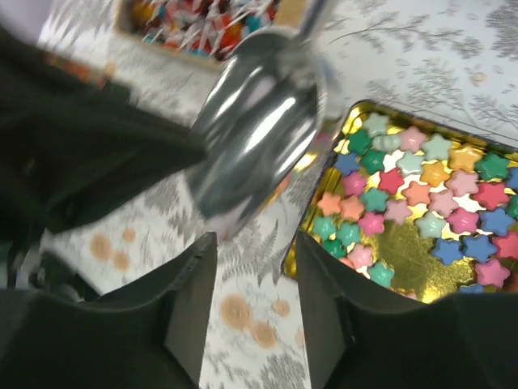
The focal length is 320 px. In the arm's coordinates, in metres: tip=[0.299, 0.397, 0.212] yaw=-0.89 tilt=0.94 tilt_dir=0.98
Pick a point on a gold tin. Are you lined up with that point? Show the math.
Gold tin: at (422, 275)
Going straight down, the gripper lands at: (324, 218)
Offset right in the image ≈ 0.086 m
Offset up in the image ≈ -0.050 m
Image right, in the arm's axes = (cos(yaw), sin(yaw)) = (cos(-0.89), sin(-0.89)) = (0.629, -0.777)
Image up, in the arm's axes = (-sin(yaw), cos(yaw)) = (0.777, 0.629)
Move = offset right × image right + offset up × image up = 0.086 × (0.629, -0.777) + (-0.050) × (0.777, 0.629) = (0.015, -0.098) m
Goal = tip + move = (0.299, 0.397) + (0.015, -0.098) = (0.314, 0.299) m
Length of the move = √(0.015² + (-0.098)²) = 0.099 m
Lined up (within 0.02 m)? 0.099 ≥ 0.02, so no
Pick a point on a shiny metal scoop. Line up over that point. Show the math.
Shiny metal scoop: at (270, 117)
Going straight down, the gripper lands at: (324, 218)
Offset right in the image ≈ 0.010 m, after correcting for the viewing angle (in raw pixels, the point is left of the landing spot)
Offset up in the image ≈ 0.054 m
Image right, in the arm's axes = (cos(yaw), sin(yaw)) = (cos(-0.89), sin(-0.89)) = (0.629, -0.777)
Image up, in the arm's axes = (-sin(yaw), cos(yaw)) = (0.777, 0.629)
Move = offset right × image right + offset up × image up = 0.010 × (0.629, -0.777) + 0.054 × (0.777, 0.629) = (0.048, 0.026) m
Goal = tip + move = (0.299, 0.397) + (0.048, 0.026) = (0.347, 0.423) m
Length of the move = √(0.048² + 0.026²) = 0.055 m
Lined up before the move (within 0.02 m)? 0.055 ≥ 0.02, so no
